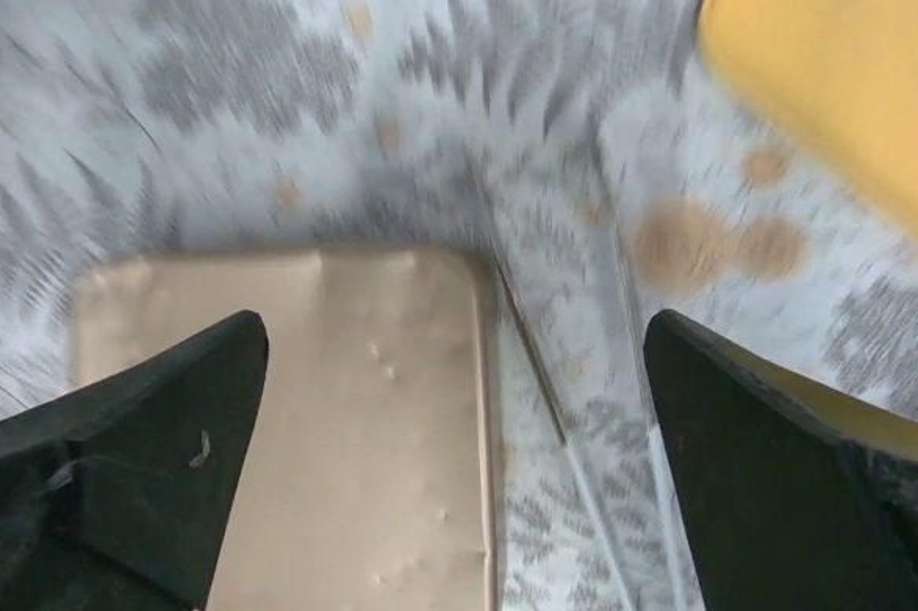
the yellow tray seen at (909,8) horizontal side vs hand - right
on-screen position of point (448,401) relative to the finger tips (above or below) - below
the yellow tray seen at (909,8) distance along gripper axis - 0.197m
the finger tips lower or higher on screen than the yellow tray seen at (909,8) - lower
